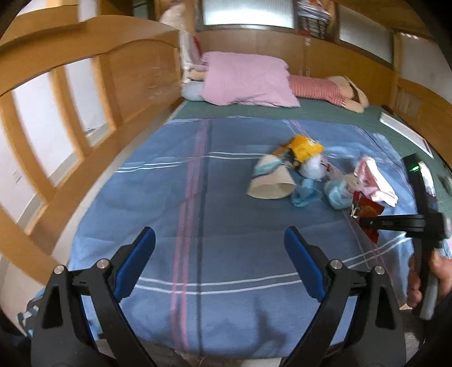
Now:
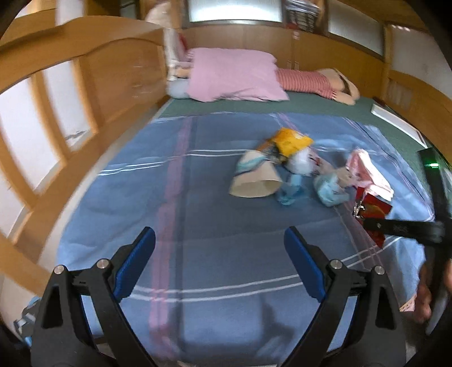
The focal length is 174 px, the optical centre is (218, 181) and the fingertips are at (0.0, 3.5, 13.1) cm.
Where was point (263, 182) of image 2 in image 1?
[278, 185]
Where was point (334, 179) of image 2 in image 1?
[343, 184]
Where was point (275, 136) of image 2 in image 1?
[289, 142]
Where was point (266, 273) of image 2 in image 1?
[280, 268]
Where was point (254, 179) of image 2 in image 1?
[270, 181]
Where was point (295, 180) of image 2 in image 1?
[307, 184]
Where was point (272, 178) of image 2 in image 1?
[287, 181]
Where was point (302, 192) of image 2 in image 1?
[315, 194]
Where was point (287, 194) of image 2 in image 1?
[300, 197]
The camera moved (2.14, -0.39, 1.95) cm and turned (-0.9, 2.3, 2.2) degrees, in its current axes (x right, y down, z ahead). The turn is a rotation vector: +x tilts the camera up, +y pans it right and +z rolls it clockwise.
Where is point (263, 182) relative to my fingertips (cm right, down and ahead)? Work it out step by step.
Match in image 1: (278, 185)
Lens distortion: small
With the camera's turn undone = (278, 185) rotated by (0.9, -2.3, -2.2) degrees = (270, 180)
Parallax in x = 270 - 263 = 7 px, too small to triangulate
Depth by eye: about 29.3 cm
Right of the camera = (x - centre x) * depth / focal length = (263 - 218) * 29.3 / 174 = 7.6 cm
Down from the camera = (y - centre y) * depth / focal length = (182 - 181) * 29.3 / 174 = 0.2 cm
Offset = (right, down, depth) - fingertips = (7.6, 0.2, 29.3) - (0.0, 3.5, 13.1) = (7.6, -3.3, 16.2) cm
Is that point where the fingertips would close? no
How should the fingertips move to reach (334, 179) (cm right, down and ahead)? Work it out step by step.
Match in image 1: (343, 184)
Lens distortion: too large to triangulate
Depth by eye: about 25.9 cm
Right of the camera: about 20.5 cm
Down from the camera: about -0.4 cm
Offset = (right, down, depth) - fingertips = (20.5, -0.4, 25.9) - (0.0, 3.5, 13.1) = (20.5, -3.9, 12.8) cm
Is that point where the fingertips would close? no
